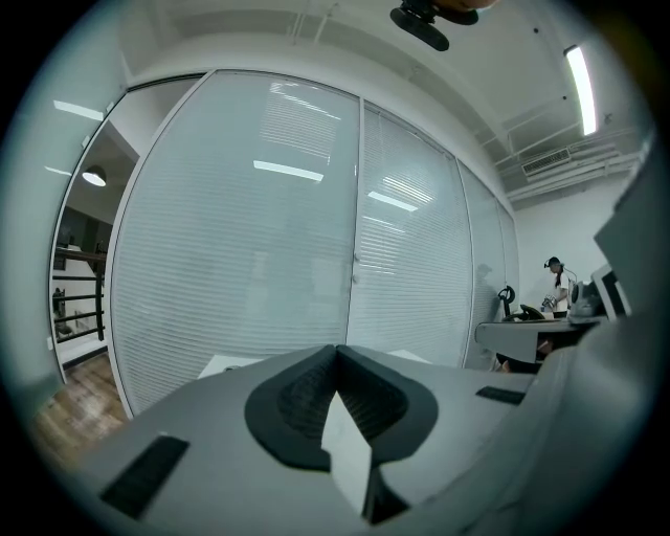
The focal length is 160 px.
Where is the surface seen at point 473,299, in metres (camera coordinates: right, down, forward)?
(1.085, 0.264, 0.976)

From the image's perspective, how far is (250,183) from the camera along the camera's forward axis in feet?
1.779

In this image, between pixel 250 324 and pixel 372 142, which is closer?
pixel 250 324

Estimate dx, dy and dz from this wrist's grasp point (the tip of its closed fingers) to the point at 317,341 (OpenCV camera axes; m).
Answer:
(-0.071, 0.246, 0.475)

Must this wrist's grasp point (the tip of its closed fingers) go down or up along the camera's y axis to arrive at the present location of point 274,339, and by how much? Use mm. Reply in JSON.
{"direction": "down", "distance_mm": 219}

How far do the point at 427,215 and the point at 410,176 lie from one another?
0.264m

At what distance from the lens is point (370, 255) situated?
2.273ft

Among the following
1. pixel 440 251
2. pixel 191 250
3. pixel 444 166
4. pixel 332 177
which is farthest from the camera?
pixel 444 166

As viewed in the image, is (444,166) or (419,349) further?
(444,166)

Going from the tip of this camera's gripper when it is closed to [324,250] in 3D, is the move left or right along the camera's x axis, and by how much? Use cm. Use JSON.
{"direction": "left", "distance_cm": 4.7}

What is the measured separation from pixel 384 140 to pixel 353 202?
55.8 centimetres

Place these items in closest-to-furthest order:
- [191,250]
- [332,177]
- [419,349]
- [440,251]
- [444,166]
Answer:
[191,250]
[332,177]
[419,349]
[440,251]
[444,166]

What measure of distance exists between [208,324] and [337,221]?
25.11 inches

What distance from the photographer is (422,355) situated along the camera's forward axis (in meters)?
0.764

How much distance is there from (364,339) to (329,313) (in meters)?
0.211

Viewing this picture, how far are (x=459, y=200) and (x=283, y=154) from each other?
1315 millimetres

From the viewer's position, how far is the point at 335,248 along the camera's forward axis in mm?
642

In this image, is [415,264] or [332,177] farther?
[415,264]

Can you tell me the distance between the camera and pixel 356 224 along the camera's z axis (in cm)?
68.2

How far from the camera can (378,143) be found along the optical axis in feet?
2.583

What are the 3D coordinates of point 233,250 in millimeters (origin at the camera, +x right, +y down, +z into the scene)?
(-357, -55, 510)

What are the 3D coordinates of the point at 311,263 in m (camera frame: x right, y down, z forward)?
(-0.086, -0.011, 0.604)

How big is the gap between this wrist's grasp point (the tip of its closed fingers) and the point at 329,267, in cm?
52.0

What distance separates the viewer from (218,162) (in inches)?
19.59

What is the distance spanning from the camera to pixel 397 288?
0.731m

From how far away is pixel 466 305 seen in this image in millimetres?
947

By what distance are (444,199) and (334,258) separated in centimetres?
96.1
